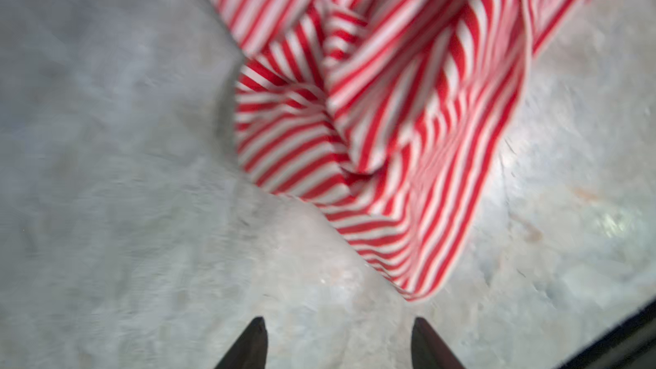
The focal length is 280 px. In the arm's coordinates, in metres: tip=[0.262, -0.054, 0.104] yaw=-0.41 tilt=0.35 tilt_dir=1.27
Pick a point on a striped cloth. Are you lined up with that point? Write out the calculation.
Striped cloth: pixel (390, 18)
Spot straight below the gripper: (341, 234)
Offset right in the picture ≈ 0.028 m
Offset up in the picture ≈ 0.122 m
Picture right, in the arm's axes = (cos(yaw), sin(yaw)) = (cos(-0.41), sin(-0.41)) = (0.917, -0.399)
Picture up, in the arm's axes = (-sin(yaw), cos(yaw)) = (0.399, 0.917)
Move = offset right * picture right + offset up * picture up = 0.028 * (0.917, -0.399) + 0.122 * (0.399, 0.917) = (0.074, 0.101) m
Target = tip + move = (0.262, -0.054) + (0.074, 0.101) = (0.336, 0.047) m
Length of the move = sqrt(0.074^2 + 0.101^2) = 0.125 m
Lined up (within 0.02 m)? 0.125 >= 0.02, so no
